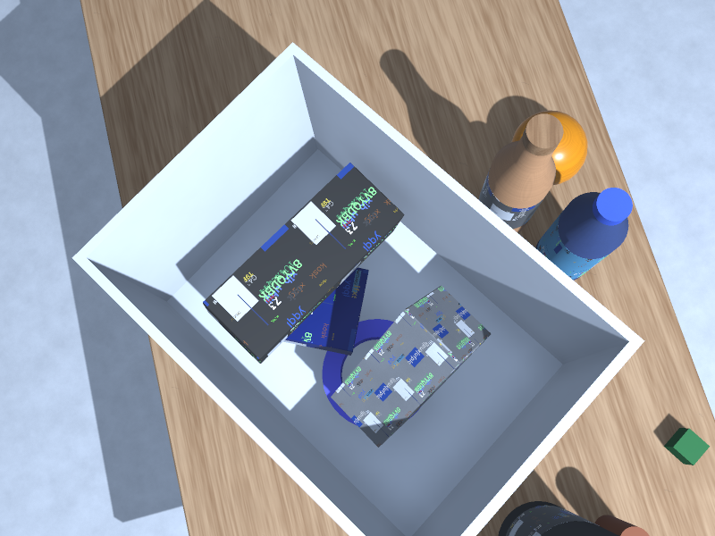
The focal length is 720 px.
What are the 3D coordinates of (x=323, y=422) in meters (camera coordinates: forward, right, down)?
(0.761, -0.036, 0.164)

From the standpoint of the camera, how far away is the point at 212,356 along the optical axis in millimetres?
702

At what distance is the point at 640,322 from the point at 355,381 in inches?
12.91

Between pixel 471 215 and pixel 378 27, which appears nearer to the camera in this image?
pixel 471 215

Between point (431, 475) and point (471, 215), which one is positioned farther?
point (431, 475)

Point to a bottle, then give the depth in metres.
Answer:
(587, 230), 0.637 metres

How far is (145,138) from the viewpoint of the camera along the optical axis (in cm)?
84.3

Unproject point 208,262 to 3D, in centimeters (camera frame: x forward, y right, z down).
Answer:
(80.4, -16.7, -0.7)

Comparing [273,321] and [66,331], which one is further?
[66,331]

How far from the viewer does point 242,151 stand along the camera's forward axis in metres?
0.674

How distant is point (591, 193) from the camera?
66.1cm

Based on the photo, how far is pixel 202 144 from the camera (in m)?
0.603

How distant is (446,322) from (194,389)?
304mm

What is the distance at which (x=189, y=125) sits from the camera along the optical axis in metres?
0.844

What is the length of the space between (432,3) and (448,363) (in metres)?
0.475

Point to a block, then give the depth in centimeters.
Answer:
[686, 446], 71.8 centimeters

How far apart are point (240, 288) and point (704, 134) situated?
5.026 feet

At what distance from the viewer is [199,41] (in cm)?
86.7

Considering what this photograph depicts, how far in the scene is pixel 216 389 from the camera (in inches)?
21.94

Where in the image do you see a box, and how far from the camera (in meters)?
(409, 364), 0.630 meters
